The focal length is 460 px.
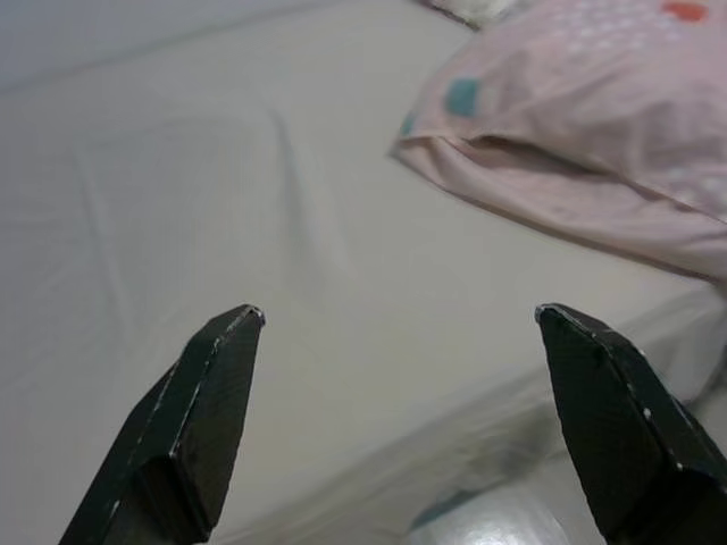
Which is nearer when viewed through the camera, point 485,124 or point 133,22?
point 485,124

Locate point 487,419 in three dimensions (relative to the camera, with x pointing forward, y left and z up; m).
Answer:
(0.422, -0.107, -0.128)

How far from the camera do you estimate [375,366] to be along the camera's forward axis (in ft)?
1.42

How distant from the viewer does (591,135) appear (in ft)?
1.63

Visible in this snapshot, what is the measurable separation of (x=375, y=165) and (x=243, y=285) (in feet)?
0.74

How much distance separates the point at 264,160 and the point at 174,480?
60.3 centimetres

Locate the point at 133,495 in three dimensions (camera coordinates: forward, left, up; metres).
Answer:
(0.063, 0.031, -0.029)

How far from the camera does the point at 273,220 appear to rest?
553 mm

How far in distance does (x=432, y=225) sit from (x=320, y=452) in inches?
10.41

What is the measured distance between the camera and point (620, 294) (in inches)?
18.20

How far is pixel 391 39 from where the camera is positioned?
840 millimetres

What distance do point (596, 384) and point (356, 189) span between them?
0.50 meters

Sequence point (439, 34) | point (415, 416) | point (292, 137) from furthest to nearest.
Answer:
point (439, 34), point (292, 137), point (415, 416)

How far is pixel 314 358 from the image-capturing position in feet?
1.46

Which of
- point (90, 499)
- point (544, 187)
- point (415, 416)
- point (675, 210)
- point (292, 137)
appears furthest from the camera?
point (292, 137)

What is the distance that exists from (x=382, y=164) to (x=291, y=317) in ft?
0.78

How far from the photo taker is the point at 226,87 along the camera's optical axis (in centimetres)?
78.8

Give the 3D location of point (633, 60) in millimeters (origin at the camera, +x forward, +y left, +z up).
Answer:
(476, -268, 219)

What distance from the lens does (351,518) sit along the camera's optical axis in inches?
16.70

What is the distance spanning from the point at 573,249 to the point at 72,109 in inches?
32.58

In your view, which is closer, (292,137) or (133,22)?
(292,137)

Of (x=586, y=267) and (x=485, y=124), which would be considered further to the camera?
(x=485, y=124)

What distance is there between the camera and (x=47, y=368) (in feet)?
1.55
